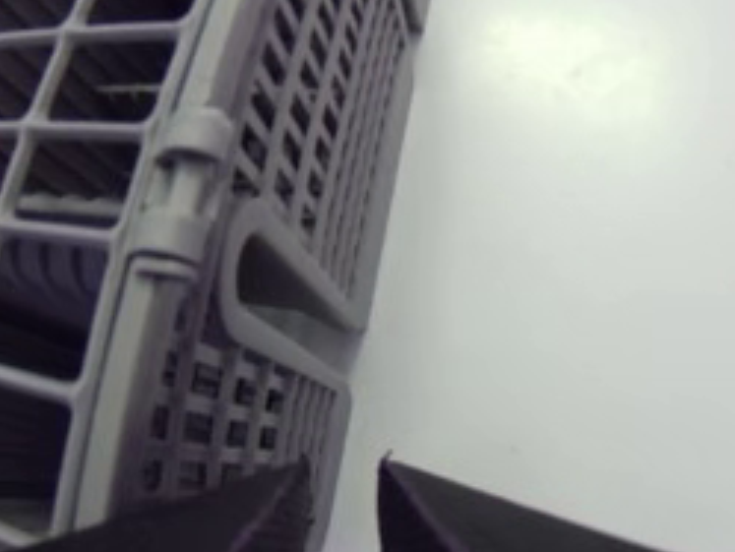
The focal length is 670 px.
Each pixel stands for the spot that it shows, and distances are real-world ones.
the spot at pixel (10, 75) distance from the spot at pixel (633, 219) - 0.16 m
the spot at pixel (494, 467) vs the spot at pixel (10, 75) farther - the spot at pixel (494, 467)
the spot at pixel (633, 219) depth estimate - 0.18 m
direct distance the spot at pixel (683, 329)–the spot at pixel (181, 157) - 0.14 m
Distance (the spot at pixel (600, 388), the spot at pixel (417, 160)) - 0.08 m
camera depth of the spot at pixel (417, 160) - 0.19 m
